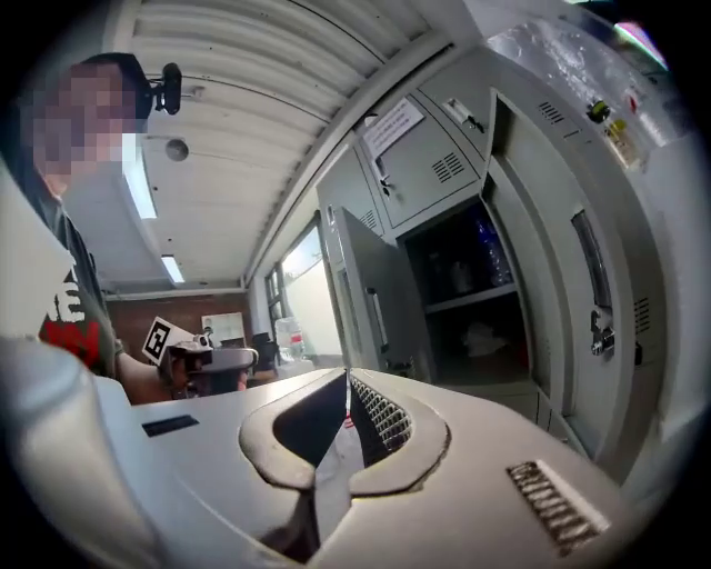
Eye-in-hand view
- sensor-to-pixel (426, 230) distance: 17 inches
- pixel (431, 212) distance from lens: 15 inches
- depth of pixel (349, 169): 23 inches
